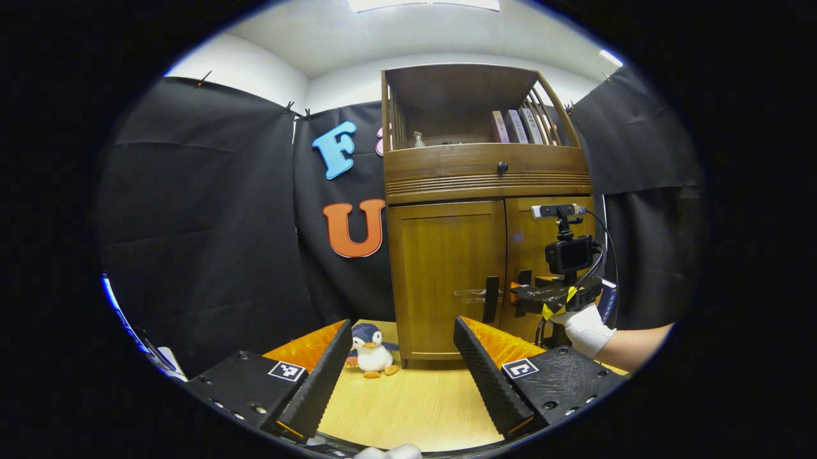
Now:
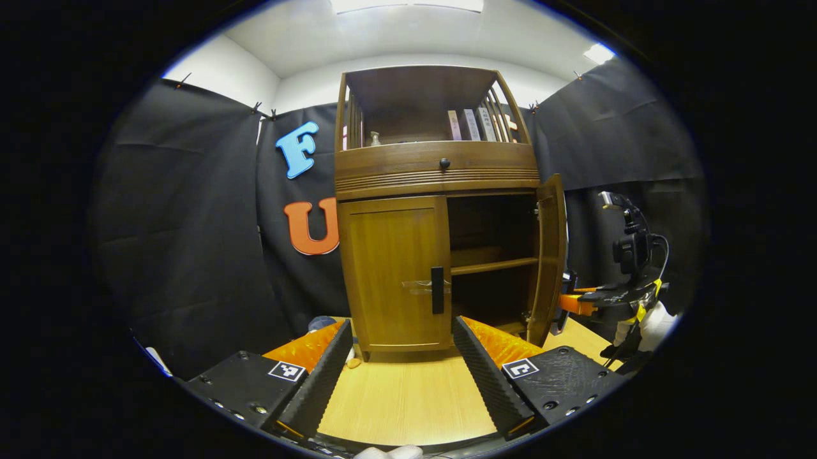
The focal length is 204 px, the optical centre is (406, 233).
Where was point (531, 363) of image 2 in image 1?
on the gripper
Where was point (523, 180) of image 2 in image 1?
[576, 185]
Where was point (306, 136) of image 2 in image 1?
[344, 136]
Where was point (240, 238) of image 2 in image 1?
[276, 239]
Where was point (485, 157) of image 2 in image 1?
[538, 160]
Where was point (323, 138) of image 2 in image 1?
[362, 138]
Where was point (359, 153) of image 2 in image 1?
[409, 155]
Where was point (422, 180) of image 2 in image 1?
[478, 184]
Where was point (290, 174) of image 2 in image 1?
[328, 175]
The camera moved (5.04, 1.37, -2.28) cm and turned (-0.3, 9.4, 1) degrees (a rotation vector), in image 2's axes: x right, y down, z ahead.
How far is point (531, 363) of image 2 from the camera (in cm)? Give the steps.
Match in image 1: it moves with the camera, so can't triangulate
Estimated depth ≈ 6.3 cm
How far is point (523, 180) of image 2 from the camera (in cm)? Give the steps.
Match in image 1: (576, 185)
Lens distortion: too large to triangulate
Estimated depth ≈ 45.2 cm
